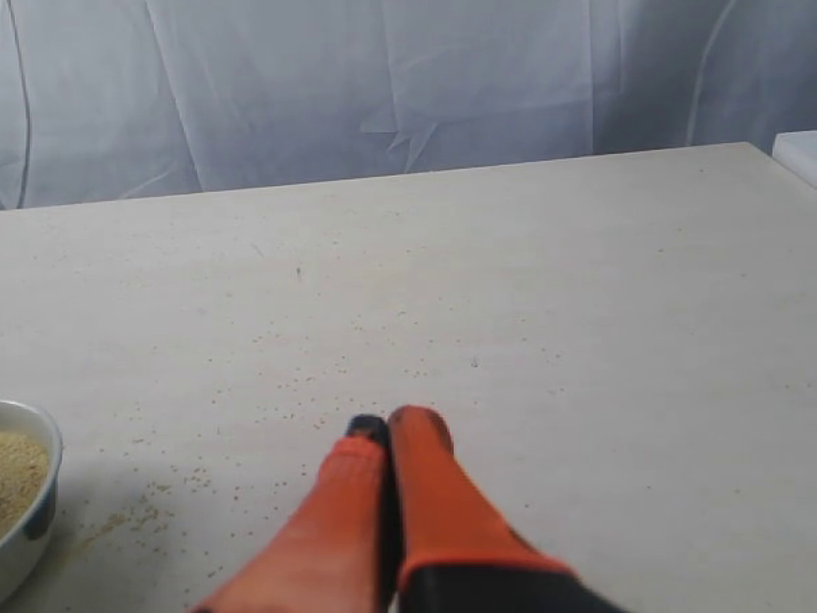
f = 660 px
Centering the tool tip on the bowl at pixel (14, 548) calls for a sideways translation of 0.148 metres to the left.
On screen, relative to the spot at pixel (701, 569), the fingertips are higher.
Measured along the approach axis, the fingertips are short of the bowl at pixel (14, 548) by 0.117 metres.
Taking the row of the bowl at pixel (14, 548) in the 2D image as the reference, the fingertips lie above it.
